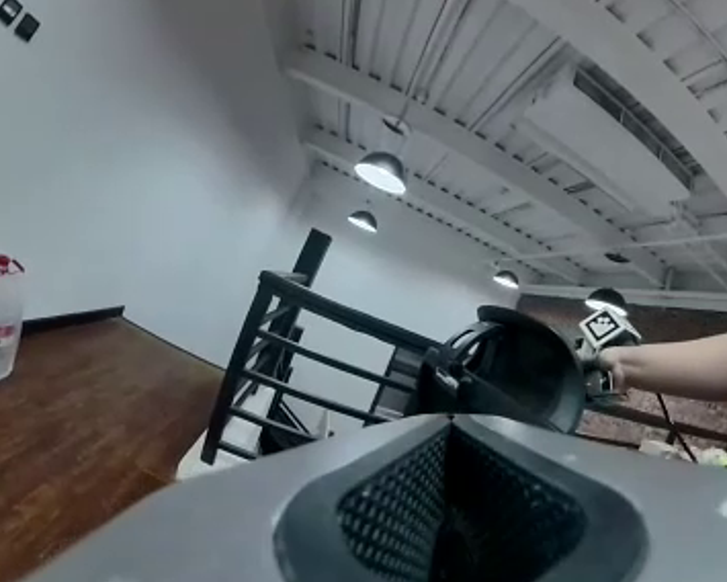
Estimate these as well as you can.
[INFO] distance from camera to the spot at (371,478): 6.9 cm
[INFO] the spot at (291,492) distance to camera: 6.4 cm
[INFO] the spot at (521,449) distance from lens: 7.0 cm
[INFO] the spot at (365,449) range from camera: 8.0 cm
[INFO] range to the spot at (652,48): 105.7 cm
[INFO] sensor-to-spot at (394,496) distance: 7.4 cm
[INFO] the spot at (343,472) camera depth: 7.1 cm
